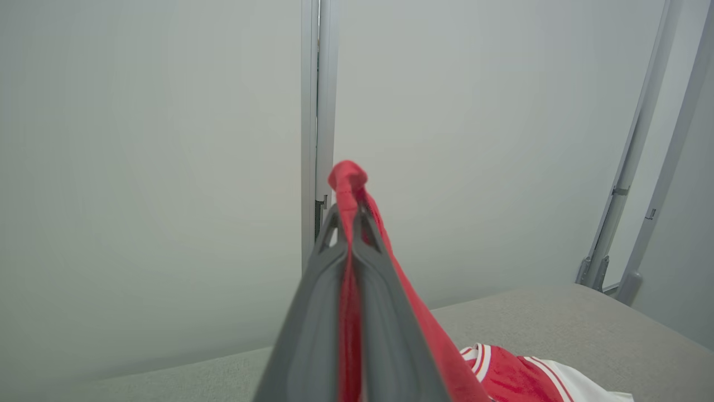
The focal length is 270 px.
Q1. The surface at <489, 347> is how far from the camera?
1) 8.8cm 2) 37.3cm 3) 18.1cm
A1. 2

Q2. I need to know: is the surface at <579, 44> nearer the camera than the surface at <159, 251> is?
1) No 2) Yes
A2. 1

Q3. The surface at <107, 147> or the surface at <557, 367>: which one is farther away from the camera?
1) the surface at <107, 147> 2) the surface at <557, 367>
A3. 1

Q4. Measure the straight-line distance from the surface at <136, 128> to the surface at <159, 251>.
1) 47.2cm 2) 6.0cm 3) 23.8cm 4) 12.0cm
A4. 3

Q5. From this vantage point, how far off is the surface at <551, 220>?
1) 85.8cm 2) 26.3cm 3) 47.5cm 4) 14.6cm
A5. 1

